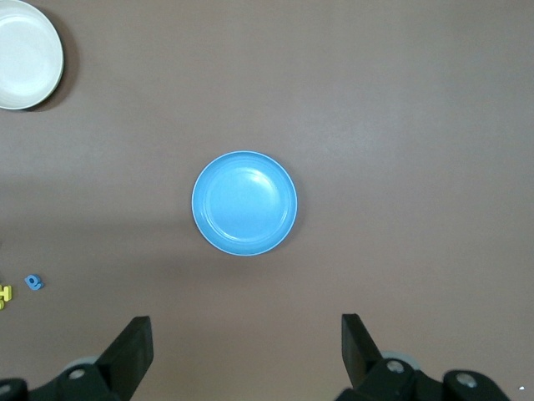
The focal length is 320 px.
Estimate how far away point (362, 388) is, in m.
0.092
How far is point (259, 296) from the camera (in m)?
0.642
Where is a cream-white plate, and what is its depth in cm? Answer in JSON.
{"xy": [30, 43], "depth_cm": 61.2}
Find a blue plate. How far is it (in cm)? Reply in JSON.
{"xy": [244, 202], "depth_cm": 62.0}
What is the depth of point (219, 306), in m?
0.648
